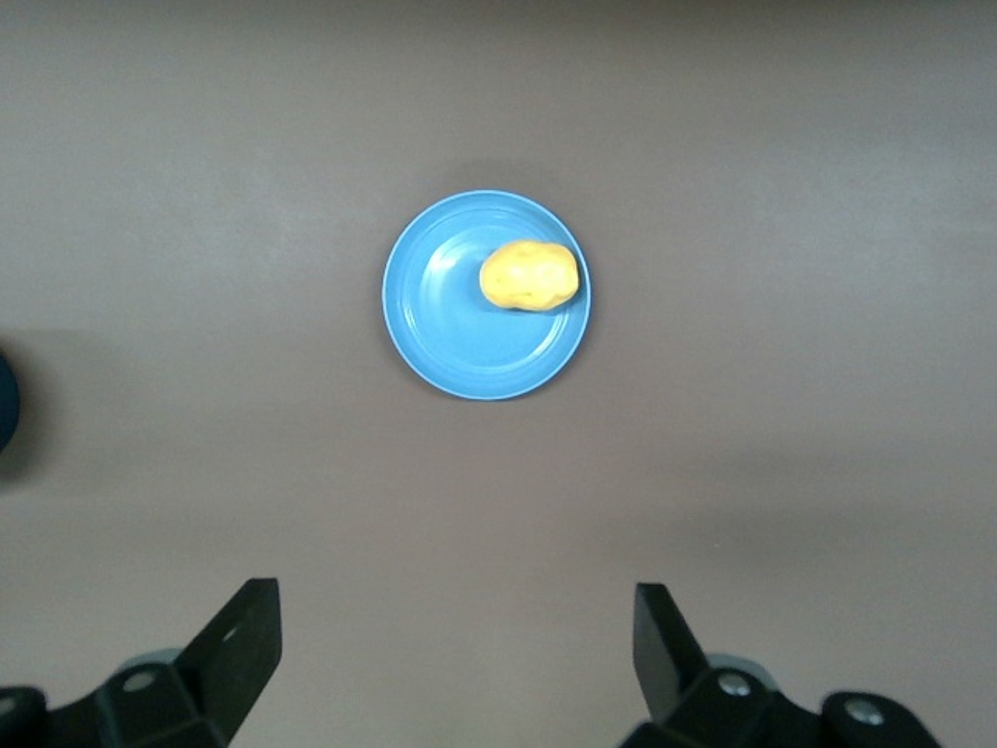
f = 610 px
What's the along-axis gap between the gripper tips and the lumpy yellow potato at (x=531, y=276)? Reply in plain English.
Ignoring sideways offset, the lumpy yellow potato at (x=531, y=276) is ahead of the fingertips along the gripper's pointing direction by 39.3 cm.
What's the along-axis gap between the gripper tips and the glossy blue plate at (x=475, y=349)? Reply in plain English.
Ignoring sideways offset, the glossy blue plate at (x=475, y=349) is ahead of the fingertips along the gripper's pointing direction by 43.8 cm.
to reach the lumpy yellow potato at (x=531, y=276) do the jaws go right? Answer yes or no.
Yes
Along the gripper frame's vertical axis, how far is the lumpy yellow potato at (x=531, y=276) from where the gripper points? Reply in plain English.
In the tool frame, the vertical correction needed to align with the lumpy yellow potato at (x=531, y=276) is 10.5 cm up.
